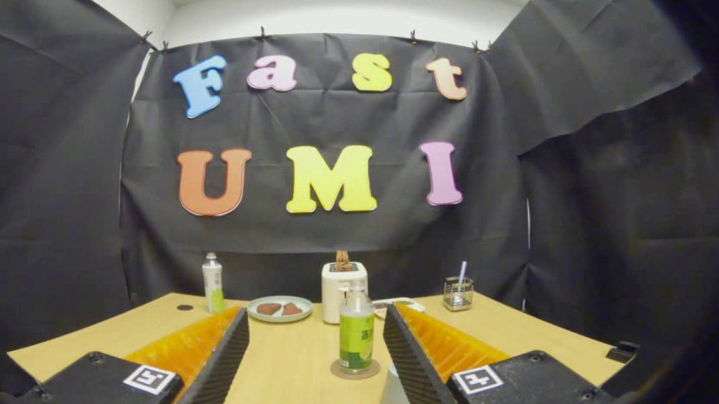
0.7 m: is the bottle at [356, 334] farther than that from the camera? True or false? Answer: False.
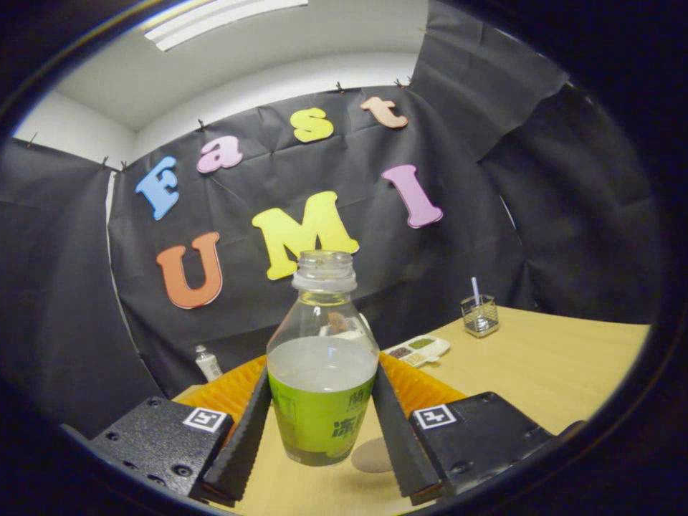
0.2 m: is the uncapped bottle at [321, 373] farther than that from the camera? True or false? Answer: False.
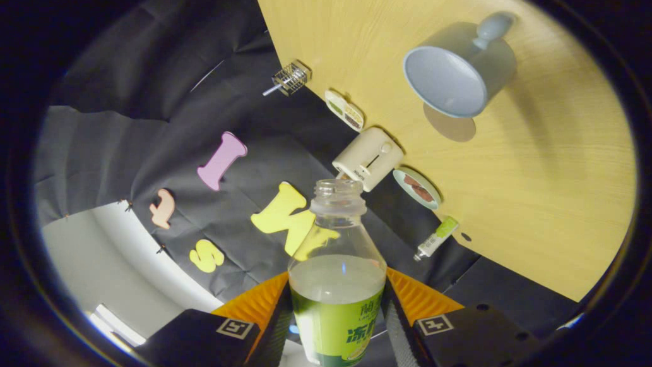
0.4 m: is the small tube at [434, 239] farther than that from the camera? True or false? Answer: True.
